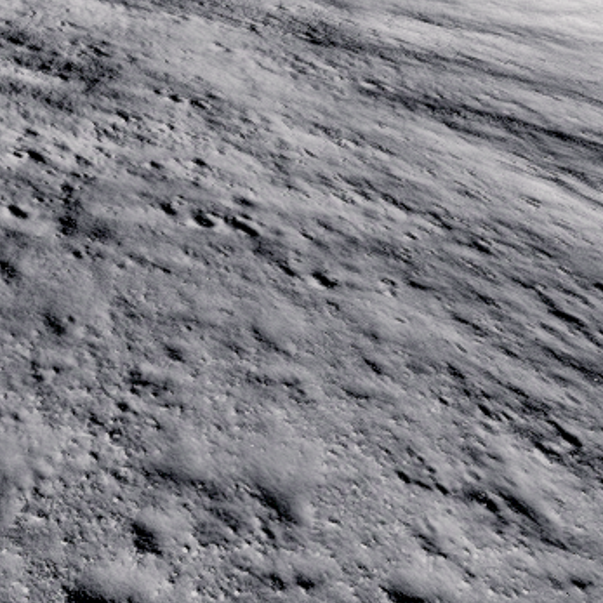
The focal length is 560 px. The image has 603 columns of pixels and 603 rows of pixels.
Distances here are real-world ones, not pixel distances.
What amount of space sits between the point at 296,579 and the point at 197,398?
3805 millimetres

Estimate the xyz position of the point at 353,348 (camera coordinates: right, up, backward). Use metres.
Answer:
(1.12, -1.06, -11.81)

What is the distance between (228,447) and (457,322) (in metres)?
6.92

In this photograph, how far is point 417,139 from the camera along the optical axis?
2593 centimetres

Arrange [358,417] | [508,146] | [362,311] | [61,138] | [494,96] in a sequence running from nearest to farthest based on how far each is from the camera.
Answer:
[358,417] < [362,311] < [61,138] < [508,146] < [494,96]

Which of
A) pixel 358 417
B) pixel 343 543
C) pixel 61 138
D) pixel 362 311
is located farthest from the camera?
pixel 61 138

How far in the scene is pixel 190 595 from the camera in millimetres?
6701

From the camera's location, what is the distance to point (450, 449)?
31.7 ft

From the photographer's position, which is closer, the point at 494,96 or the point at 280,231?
the point at 280,231

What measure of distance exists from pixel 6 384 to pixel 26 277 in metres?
3.48

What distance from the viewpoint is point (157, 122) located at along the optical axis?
72.3ft

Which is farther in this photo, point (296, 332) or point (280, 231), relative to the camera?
point (280, 231)

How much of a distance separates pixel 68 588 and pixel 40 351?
4.85 meters

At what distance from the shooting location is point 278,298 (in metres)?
13.0

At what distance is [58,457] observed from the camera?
27.1ft

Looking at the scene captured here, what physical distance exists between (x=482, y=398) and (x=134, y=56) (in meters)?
26.3

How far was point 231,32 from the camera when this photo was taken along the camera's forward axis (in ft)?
131

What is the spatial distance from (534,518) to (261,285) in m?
7.75

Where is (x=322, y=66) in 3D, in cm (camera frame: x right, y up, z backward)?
(130, 1372, -3557)

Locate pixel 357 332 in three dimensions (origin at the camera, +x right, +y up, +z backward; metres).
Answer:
(1.24, -0.76, -12.33)

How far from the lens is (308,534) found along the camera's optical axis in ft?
25.3

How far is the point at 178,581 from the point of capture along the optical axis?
684cm

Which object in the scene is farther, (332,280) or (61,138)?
(61,138)
